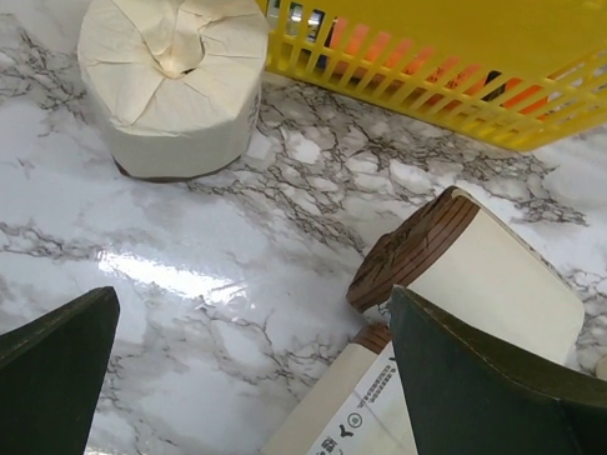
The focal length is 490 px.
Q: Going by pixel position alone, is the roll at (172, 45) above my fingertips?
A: Yes.
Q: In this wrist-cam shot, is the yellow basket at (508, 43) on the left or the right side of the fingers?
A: Right.
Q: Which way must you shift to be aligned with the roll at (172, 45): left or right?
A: Left.
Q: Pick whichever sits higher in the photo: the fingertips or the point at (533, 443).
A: The fingertips.
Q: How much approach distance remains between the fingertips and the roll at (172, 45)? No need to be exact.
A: 19 centimetres.
